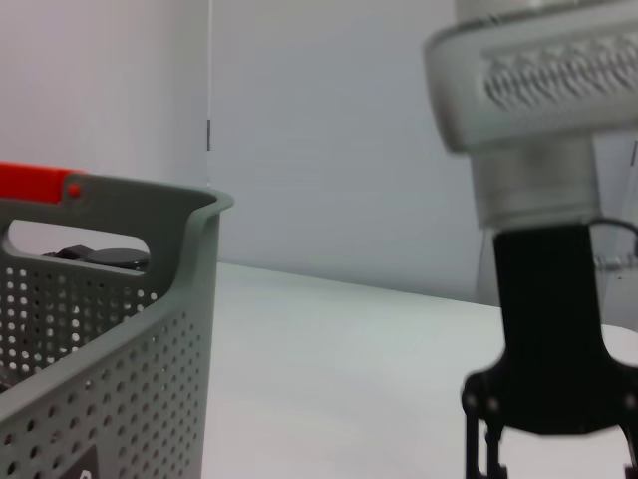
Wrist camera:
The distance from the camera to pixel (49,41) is 55 centimetres.
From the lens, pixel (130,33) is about 66 centimetres away.
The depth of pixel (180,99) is 78 centimetres.
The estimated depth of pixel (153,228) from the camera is 38 centimetres.
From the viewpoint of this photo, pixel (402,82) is 79 centimetres away.
